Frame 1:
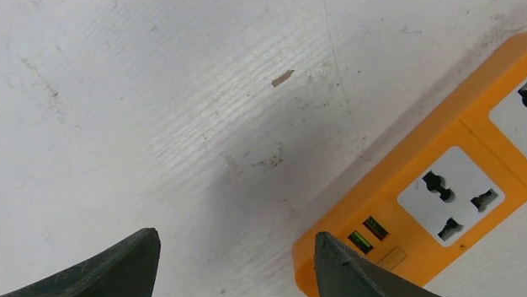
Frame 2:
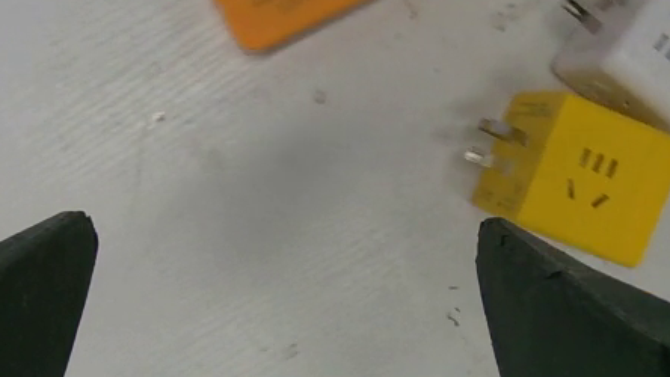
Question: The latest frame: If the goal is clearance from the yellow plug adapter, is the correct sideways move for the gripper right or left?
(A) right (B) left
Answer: (B) left

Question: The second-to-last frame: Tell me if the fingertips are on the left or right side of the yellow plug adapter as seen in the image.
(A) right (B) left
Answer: (B) left

